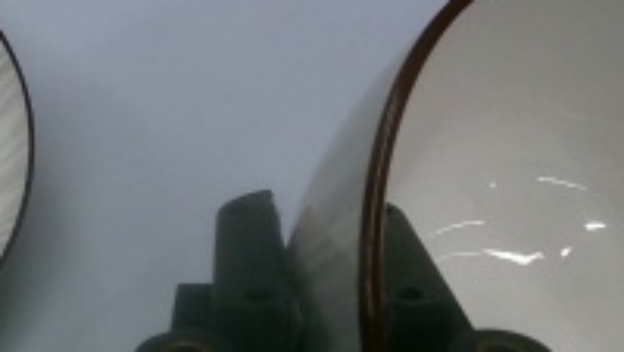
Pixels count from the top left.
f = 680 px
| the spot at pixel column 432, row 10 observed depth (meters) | 0.336 |
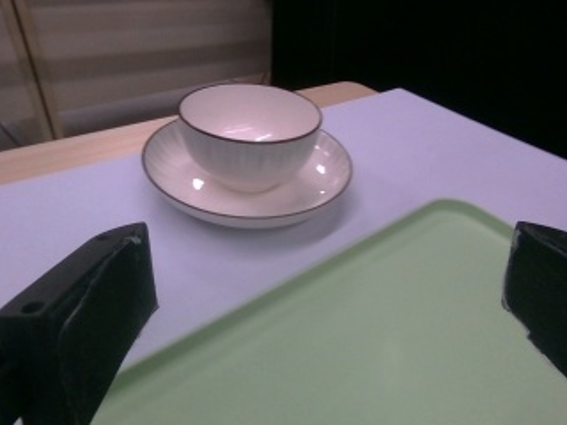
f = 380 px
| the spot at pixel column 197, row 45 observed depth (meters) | 1.542 |
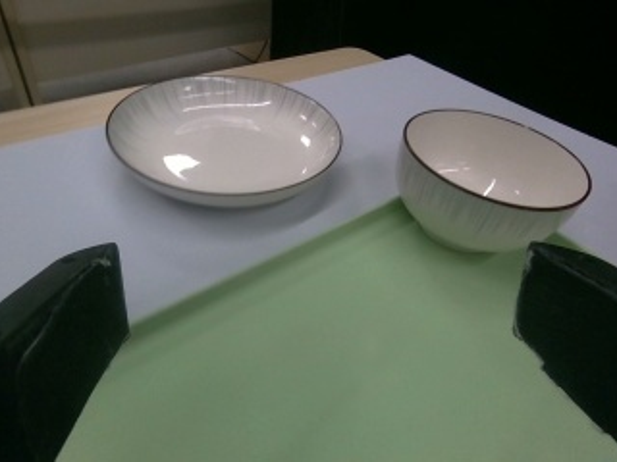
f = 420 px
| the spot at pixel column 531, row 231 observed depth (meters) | 0.242 |
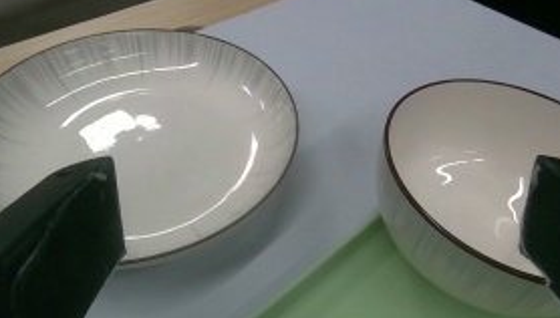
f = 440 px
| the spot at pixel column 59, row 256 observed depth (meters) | 0.067 |
